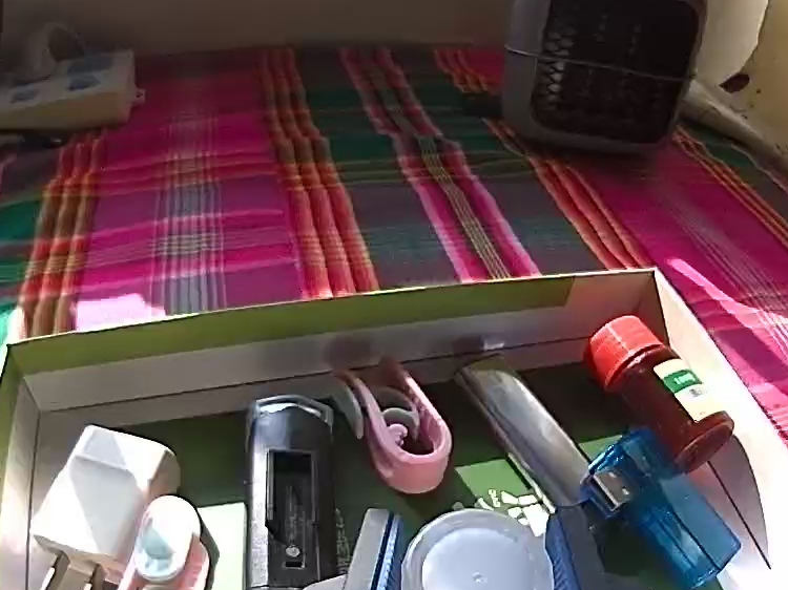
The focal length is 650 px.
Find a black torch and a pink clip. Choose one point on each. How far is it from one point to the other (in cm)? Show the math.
Black torch: at (287, 488), depth ≈ 17.0 cm
Pink clip: at (403, 426), depth ≈ 19.6 cm
Offset across the image ≈ 3.3 cm
Depth offset = 19.6 − 17.0 = 2.6 cm
Straight-line distance = √(offset across the image² + depth offset²) = √(3.3² + 2.6²) = 4.2 cm
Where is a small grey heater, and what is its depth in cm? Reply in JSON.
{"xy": [603, 49], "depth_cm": 34.2}
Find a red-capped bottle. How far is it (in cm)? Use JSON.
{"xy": [664, 385], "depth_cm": 20.9}
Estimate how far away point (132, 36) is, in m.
0.398
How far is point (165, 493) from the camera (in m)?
0.169
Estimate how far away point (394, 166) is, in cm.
34.4
